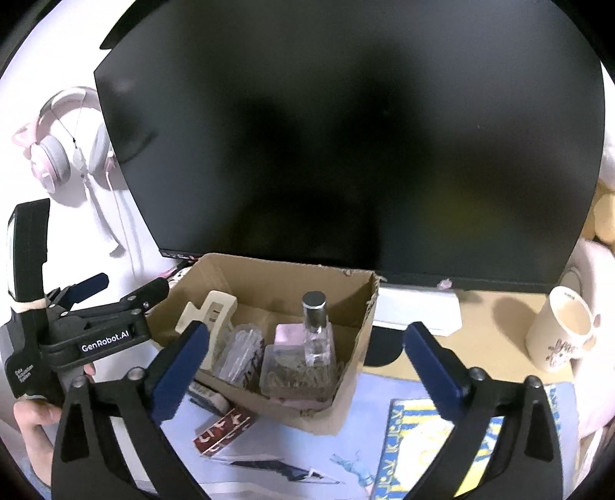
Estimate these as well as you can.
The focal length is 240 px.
What's the distance to the surface at 189,405 from the camera position? Tell me briefly.

I'd estimate 9.1 inches.

What's the camera depth reading for the red patterned carton at pixel 223,427? Tell me briefly.

The camera is 7.6 inches from the red patterned carton at pixel 223,427.

Estimate how far from the lens the silver cap at pixel 314,310 is. Tell me briefly.

It's about 6.7 inches away.

In this picture, how far from the camera is the pink box at pixel 286,335? Tell me briefly.

Depth: 10.2 inches.

Which is nearer in depth, the surface at 299,402 or the surface at 403,292? Tell me briefly.

The surface at 299,402 is closer to the camera.

Is it the case that the surface at 441,384 lies farther from the camera than the surface at 137,219?

No.

Measure the silver cap at pixel 314,310 to the pink box at pixel 286,335, straight line. Tell me briefly.

~4.2 inches

